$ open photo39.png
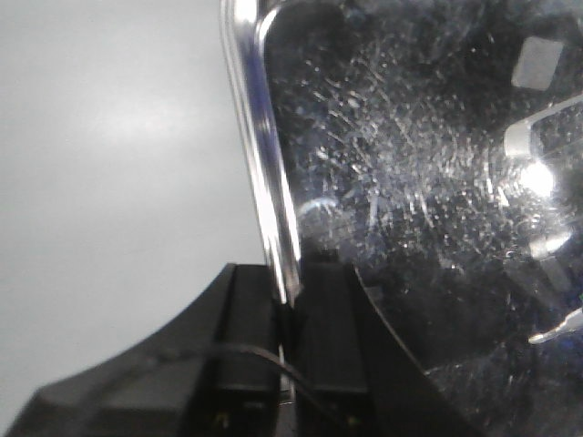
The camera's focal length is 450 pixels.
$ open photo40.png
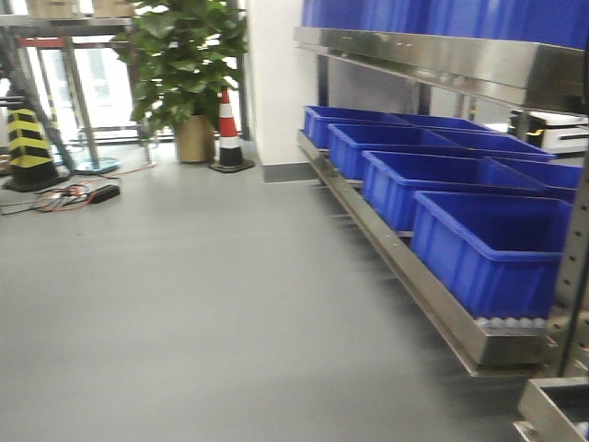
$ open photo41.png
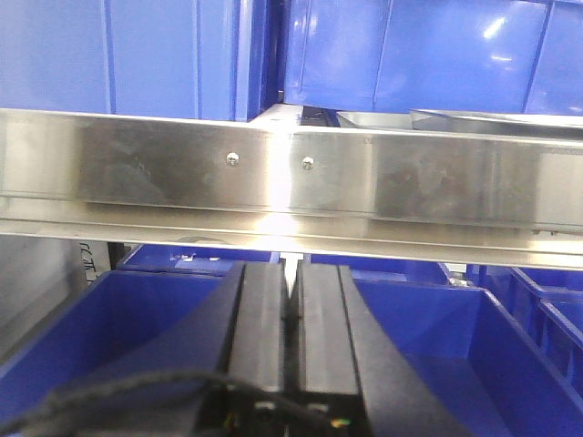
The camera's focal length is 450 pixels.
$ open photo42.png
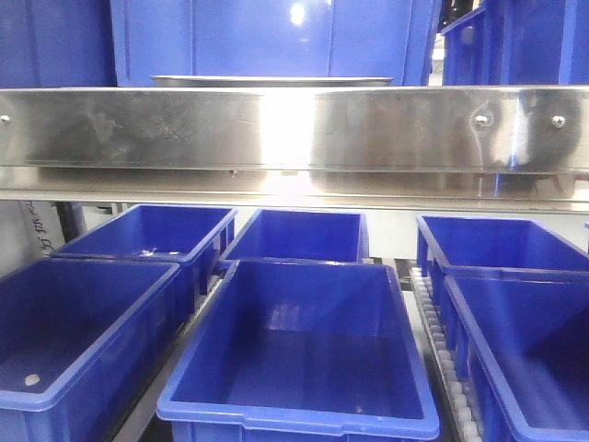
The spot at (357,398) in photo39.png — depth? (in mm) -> about 73 mm
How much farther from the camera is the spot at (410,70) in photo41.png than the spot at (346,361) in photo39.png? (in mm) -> 468 mm
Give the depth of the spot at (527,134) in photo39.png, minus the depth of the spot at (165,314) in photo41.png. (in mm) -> -698 mm
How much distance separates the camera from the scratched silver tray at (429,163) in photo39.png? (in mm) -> about 165 mm
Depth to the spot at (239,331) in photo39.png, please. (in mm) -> about 92 mm
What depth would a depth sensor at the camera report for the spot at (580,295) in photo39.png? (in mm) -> about 174 mm
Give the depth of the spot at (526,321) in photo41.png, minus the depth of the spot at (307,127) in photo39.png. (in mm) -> 741 mm
